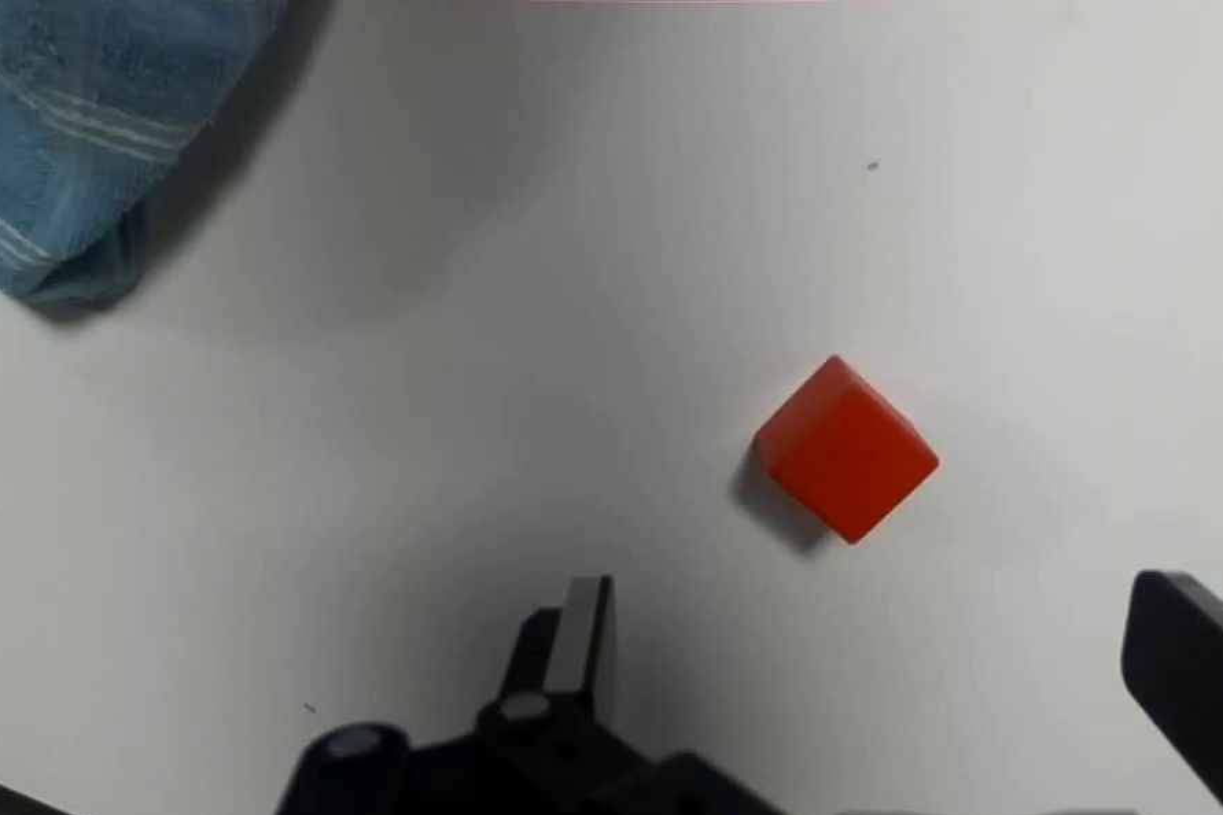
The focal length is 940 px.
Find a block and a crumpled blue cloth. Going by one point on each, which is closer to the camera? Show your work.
Block: pixel (847, 452), depth: about 36.6 cm
Crumpled blue cloth: pixel (50, 124), depth: about 31.3 cm
Comparison: 31.3 < 36.6
Answer: crumpled blue cloth
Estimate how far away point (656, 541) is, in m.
0.429
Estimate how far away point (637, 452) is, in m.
0.414
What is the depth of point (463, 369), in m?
0.399
